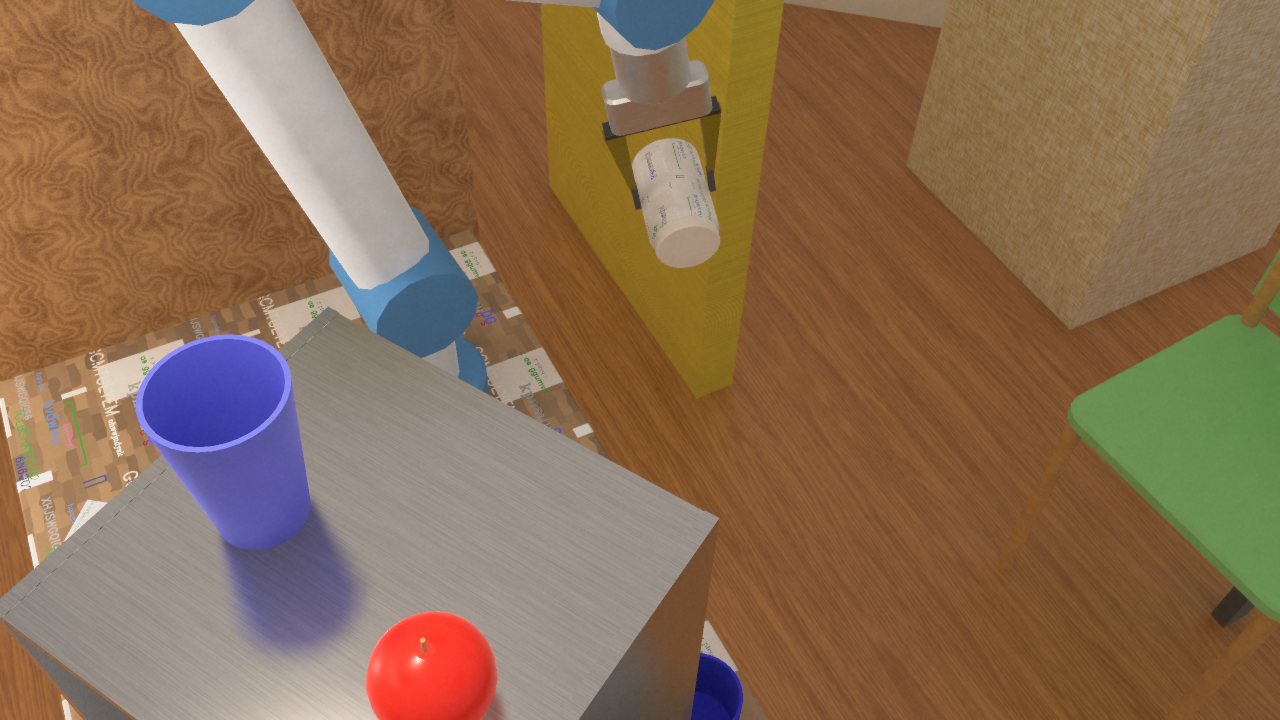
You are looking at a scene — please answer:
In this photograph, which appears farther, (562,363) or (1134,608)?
(562,363)

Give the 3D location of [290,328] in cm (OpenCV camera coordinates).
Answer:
(-40.0, -3.6, 131.7)

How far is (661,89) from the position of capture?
3.553 feet

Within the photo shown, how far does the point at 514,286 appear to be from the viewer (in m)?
2.560

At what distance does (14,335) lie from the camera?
4.015 ft

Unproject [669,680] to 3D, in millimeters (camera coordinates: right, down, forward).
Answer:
(19, 202, 724)

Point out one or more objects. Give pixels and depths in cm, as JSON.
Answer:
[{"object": "cup", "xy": [223, 409], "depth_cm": 61.3}]

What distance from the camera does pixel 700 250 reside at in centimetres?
124.0

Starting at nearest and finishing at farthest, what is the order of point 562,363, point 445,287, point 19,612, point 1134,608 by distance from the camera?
1. point 19,612
2. point 445,287
3. point 1134,608
4. point 562,363

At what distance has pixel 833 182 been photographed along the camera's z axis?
2.810 m

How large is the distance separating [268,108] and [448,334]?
1.041ft

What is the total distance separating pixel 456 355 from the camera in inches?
47.76

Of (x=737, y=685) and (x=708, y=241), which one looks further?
(x=708, y=241)

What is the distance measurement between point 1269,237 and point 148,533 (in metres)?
2.701

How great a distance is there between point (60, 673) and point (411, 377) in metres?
0.258

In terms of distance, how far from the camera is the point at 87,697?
686mm

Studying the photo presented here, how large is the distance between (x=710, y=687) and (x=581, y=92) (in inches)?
62.16

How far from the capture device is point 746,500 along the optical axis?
7.252 ft
